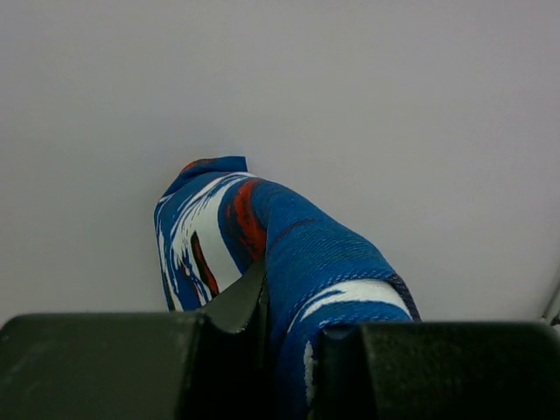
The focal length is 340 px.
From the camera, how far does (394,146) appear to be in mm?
337

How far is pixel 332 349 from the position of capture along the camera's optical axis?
43 millimetres

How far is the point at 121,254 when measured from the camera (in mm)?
264

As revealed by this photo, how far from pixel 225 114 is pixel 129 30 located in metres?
0.08

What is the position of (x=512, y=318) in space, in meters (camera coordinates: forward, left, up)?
(0.644, -0.434, -0.206)

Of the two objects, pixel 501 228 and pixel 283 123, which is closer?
pixel 283 123

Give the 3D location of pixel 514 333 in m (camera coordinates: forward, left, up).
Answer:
(0.032, -0.022, -0.012)

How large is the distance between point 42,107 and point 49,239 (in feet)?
0.30

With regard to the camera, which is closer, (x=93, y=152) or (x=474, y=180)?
(x=93, y=152)

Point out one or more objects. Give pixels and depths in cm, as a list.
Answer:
- trousers (293,254): 9.2 cm

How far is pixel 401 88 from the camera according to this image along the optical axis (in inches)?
12.32

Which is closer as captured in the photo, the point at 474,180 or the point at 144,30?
the point at 144,30

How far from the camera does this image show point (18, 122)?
8.12 inches

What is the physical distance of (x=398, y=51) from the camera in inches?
11.63

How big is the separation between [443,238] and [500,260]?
0.537 ft

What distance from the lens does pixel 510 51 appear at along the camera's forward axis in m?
0.35

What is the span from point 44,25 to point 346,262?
221 millimetres

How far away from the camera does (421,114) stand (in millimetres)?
335
